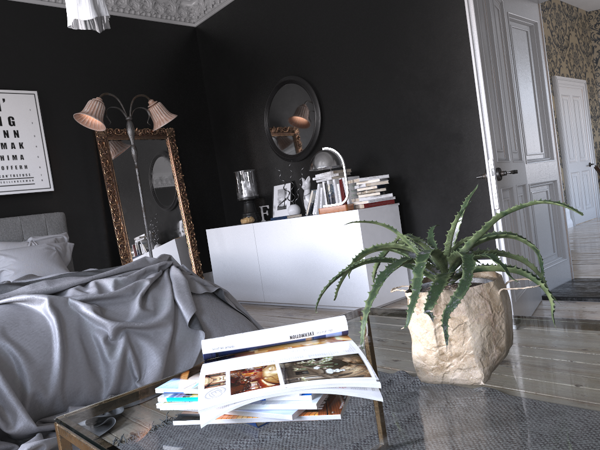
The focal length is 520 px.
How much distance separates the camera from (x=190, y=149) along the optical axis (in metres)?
6.66

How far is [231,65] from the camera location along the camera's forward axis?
6.38 meters

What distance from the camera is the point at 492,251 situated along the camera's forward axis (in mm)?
1115

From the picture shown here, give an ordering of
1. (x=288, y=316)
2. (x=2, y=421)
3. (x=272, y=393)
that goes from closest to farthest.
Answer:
(x=272, y=393) → (x=2, y=421) → (x=288, y=316)

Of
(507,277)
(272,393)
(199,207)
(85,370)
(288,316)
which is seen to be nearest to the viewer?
(272,393)

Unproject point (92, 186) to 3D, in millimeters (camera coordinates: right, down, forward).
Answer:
(-2313, -545, 5802)

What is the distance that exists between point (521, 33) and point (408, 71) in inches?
36.7

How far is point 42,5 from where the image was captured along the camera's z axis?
18.3ft

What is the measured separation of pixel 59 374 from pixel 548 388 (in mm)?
2519

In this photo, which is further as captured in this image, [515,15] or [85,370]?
[515,15]

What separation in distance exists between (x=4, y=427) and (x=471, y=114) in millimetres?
3765

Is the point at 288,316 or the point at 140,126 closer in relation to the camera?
the point at 288,316

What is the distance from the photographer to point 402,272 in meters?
4.69

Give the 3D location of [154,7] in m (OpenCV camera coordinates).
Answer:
(-1.79, -2.80, 6.40)

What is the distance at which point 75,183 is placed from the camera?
18.6ft

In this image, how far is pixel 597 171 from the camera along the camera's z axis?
5660 millimetres

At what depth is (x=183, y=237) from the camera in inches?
250

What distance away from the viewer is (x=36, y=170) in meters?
5.37

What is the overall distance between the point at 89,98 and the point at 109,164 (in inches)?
30.1

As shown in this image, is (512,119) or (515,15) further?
(515,15)

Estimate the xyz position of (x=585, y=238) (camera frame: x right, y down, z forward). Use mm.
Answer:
(3862, 46, 7024)

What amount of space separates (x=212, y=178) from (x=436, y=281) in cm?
607

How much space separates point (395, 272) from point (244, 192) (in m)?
2.27
